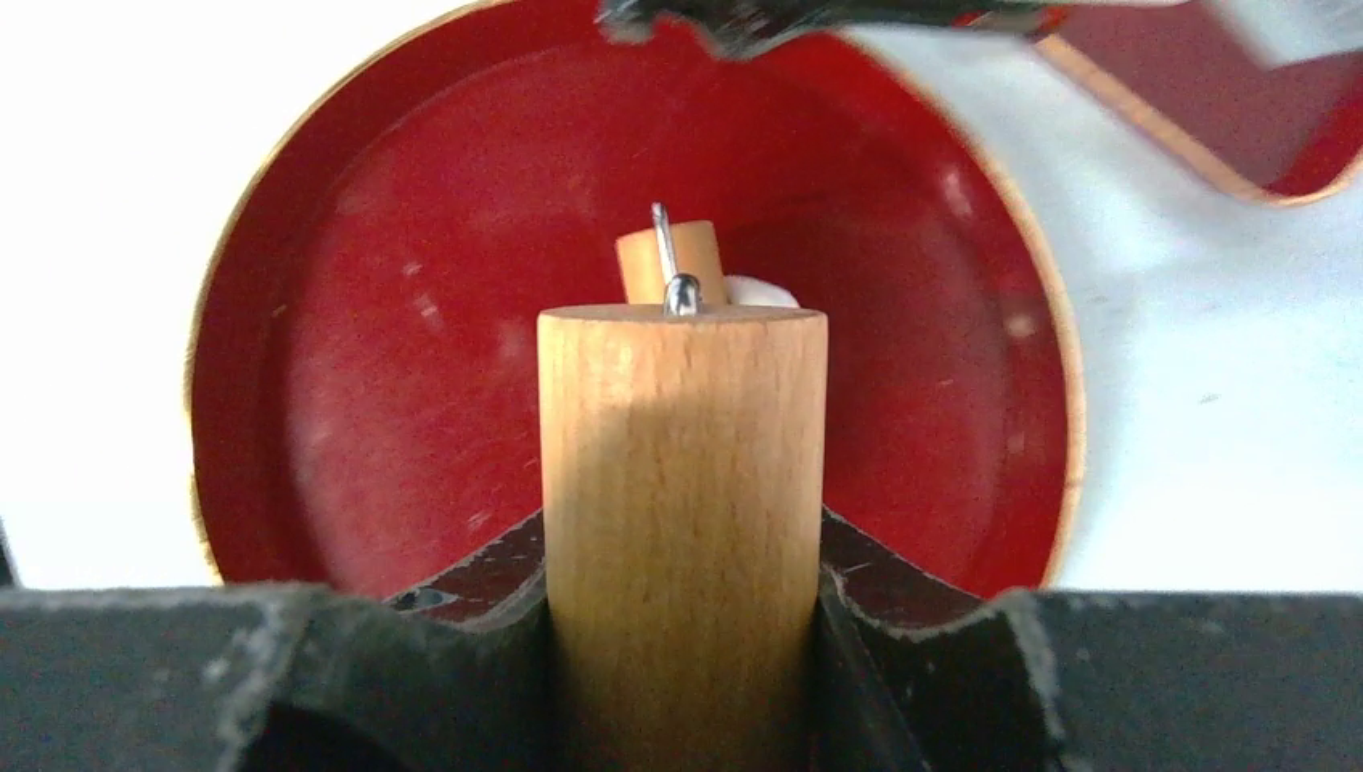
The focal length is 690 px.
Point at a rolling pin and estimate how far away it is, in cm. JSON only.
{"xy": [679, 394], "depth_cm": 7.4}
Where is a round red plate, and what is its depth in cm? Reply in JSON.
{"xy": [442, 201], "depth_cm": 24.7}
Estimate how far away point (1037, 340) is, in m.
0.238
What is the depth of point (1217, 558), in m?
0.262
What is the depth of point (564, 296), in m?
0.251
